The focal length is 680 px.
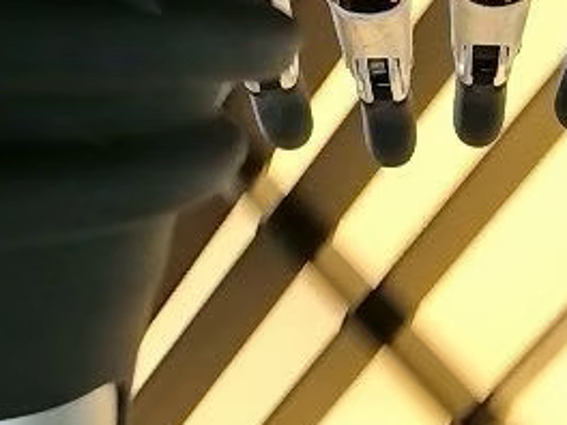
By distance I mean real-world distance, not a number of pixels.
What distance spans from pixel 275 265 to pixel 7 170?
0.665 metres

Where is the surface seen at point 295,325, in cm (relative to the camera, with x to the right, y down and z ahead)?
(1.2, 11.7, 70.1)

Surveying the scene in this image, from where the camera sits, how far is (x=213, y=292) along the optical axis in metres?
0.759

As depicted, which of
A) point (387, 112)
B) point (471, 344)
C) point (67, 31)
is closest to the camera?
point (67, 31)

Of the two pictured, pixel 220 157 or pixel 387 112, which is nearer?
pixel 220 157

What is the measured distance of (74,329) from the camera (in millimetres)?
63

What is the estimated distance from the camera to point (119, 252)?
0.063 meters

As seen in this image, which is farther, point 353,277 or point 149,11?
point 353,277

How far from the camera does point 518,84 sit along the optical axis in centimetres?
59.3

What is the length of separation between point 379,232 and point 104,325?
1.987 feet

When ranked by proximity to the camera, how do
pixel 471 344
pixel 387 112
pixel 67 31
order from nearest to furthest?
1. pixel 67 31
2. pixel 387 112
3. pixel 471 344

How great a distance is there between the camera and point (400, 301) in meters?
0.645

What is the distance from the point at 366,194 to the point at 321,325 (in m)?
0.140

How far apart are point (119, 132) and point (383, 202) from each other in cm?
61.2

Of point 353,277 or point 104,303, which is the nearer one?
point 104,303

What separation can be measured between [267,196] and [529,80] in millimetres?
289

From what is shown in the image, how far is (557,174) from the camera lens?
0.580 metres

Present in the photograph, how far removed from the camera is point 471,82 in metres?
0.181

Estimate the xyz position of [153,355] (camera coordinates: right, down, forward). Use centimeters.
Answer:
(-15.0, 16.7, 80.3)

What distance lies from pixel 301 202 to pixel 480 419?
11.12 inches

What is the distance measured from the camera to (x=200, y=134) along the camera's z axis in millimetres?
64

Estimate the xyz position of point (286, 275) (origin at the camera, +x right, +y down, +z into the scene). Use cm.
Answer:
(0.4, 6.6, 71.0)

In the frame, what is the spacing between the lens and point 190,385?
76.1 cm
